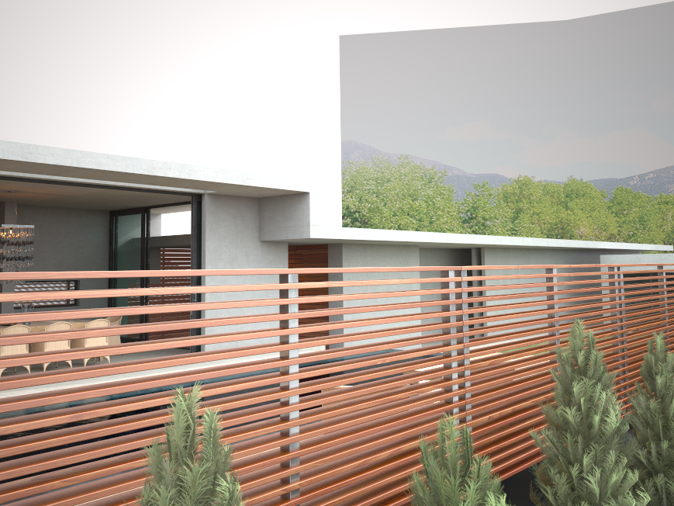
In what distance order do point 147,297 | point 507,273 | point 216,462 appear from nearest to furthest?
1. point 216,462
2. point 147,297
3. point 507,273

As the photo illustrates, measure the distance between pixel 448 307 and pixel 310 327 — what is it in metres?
1.60

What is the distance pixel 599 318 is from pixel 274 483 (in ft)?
16.3

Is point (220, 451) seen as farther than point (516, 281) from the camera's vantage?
No

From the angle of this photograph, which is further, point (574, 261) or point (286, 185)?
point (574, 261)

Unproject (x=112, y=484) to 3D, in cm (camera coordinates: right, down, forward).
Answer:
(-99, 102, 314)

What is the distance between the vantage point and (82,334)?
2.99 meters

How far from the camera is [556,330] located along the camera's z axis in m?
6.68

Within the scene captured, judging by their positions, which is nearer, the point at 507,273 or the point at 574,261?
the point at 507,273

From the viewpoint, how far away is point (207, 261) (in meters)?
13.6

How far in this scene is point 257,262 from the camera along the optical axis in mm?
14652

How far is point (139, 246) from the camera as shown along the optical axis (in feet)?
54.1

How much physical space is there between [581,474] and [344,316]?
39.2ft

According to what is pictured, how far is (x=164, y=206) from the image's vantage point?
16.0 metres

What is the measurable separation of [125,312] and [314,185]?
35.5ft

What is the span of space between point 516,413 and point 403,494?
1.74 meters

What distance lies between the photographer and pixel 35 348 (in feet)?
39.9

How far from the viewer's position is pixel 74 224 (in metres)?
16.7

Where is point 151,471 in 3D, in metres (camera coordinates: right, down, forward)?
(-0.66, 0.77, 2.50)

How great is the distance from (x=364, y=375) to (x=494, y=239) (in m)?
15.7

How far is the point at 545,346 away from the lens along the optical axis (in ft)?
21.7

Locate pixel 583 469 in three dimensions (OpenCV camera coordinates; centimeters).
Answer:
(177, 155, 506)

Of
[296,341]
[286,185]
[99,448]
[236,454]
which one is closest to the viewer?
[99,448]
